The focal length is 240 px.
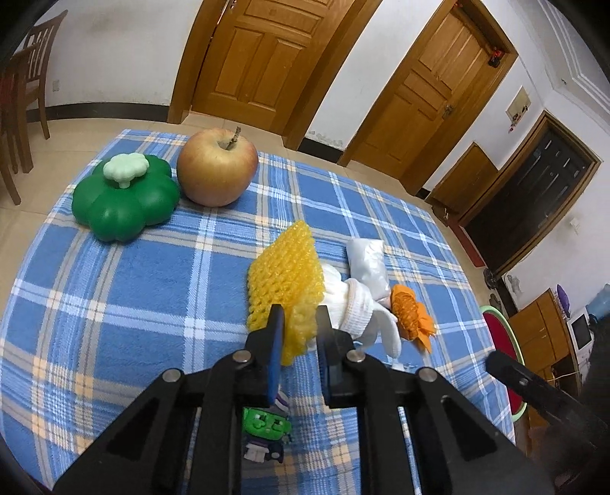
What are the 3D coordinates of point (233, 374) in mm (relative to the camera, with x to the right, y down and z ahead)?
(-22, 39, 65)

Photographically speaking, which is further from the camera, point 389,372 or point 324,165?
point 324,165

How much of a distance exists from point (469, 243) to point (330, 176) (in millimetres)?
2674

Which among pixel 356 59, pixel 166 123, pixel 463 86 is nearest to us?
pixel 356 59

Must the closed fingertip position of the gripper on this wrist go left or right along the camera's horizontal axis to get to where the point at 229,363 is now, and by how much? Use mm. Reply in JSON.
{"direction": "left", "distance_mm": 24}

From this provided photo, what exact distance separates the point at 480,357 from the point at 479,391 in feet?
0.175

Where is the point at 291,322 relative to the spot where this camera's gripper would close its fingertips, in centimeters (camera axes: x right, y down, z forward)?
(-0.5, 0.1, -1.7)

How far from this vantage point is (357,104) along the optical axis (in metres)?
1.391

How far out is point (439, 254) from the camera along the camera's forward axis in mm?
334

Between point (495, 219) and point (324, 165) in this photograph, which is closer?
point (324, 165)

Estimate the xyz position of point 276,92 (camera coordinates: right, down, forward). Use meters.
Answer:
(-0.190, -1.183, 1.442)

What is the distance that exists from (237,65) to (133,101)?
0.779 meters

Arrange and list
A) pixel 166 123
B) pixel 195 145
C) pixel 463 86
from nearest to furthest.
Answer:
pixel 195 145 < pixel 166 123 < pixel 463 86

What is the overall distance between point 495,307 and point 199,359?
2.355m

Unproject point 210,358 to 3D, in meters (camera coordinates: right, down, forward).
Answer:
(-0.053, 0.062, 0.119)

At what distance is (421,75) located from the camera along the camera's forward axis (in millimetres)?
1347

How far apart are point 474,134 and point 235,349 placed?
2.557 metres

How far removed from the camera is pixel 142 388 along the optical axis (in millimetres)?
88

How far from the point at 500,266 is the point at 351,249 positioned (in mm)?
2771

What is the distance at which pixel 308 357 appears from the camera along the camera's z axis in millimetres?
145

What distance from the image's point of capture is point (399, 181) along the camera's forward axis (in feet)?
7.417

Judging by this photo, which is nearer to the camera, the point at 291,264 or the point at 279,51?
the point at 291,264

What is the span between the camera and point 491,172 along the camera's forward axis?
1935 mm

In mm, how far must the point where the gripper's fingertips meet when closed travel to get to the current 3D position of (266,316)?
20

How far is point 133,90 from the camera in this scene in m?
0.963

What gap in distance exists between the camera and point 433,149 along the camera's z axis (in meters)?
1.879

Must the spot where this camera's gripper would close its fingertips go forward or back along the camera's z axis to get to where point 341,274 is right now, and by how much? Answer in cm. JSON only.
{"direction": "forward", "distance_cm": 7.8}
